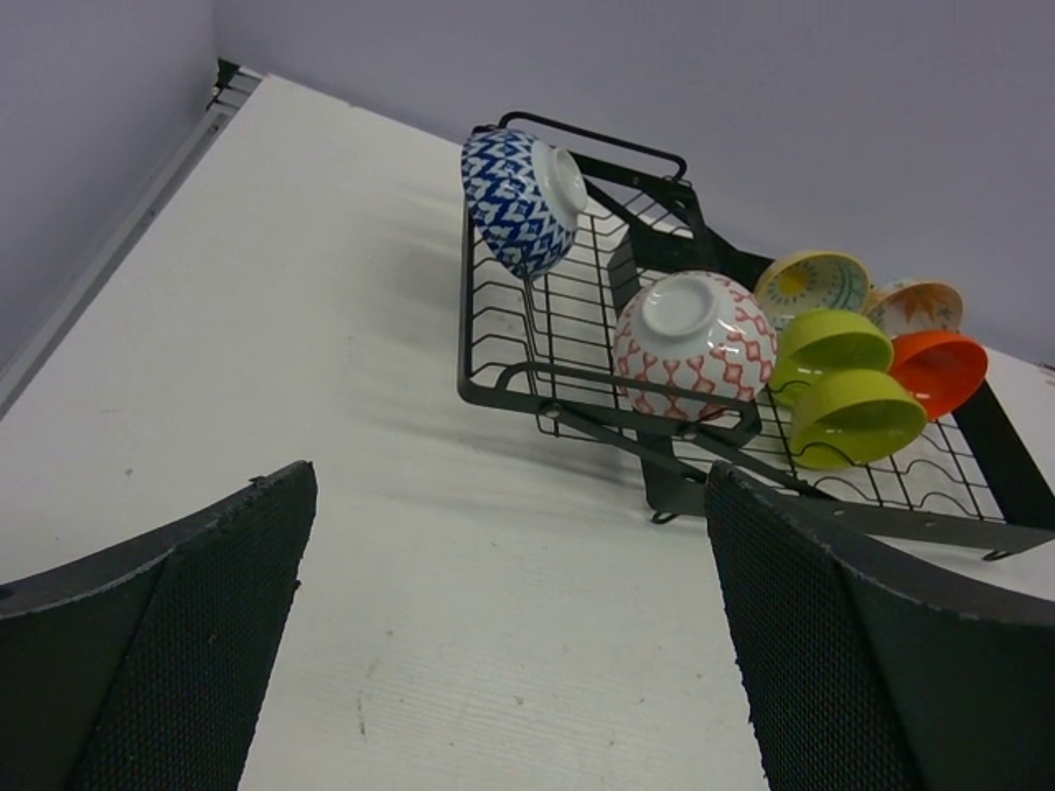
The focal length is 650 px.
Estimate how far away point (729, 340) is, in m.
0.410
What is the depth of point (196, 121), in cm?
64.2
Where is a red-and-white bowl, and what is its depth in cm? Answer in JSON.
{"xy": [694, 330], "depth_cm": 40.8}
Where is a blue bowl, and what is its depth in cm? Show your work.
Position in the image: (525, 188)
Endpoints: (500, 129), (553, 263)
Span in pixels = √((553 - 500)² + (263 - 129)²) = 144 px
Actual span ≈ 10.1 cm
Depth = focal length · actual span / span in pixels = 650 · 10.1 / 144 = 45.6 cm
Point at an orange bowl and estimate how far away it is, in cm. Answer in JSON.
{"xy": [940, 366], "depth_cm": 63.2}
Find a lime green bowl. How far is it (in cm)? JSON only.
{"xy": [854, 419], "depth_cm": 56.7}
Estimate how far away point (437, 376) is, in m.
0.516
